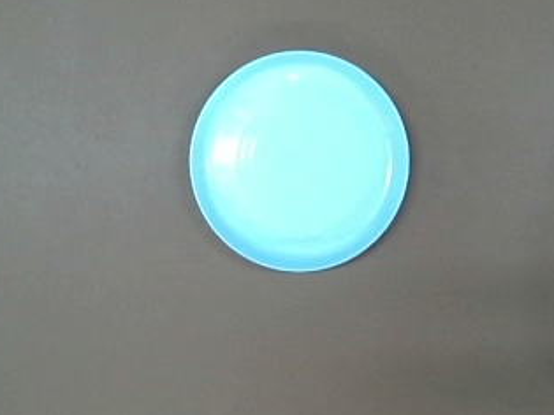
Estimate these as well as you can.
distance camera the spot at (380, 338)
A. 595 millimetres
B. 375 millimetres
A. 595 millimetres
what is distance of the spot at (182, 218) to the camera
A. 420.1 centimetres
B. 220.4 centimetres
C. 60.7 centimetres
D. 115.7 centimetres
C. 60.7 centimetres
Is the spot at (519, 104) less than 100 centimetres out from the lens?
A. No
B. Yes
B. Yes
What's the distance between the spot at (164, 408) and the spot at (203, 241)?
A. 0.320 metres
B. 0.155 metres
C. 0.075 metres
B. 0.155 metres
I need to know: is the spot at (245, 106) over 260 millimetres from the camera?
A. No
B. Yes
B. Yes
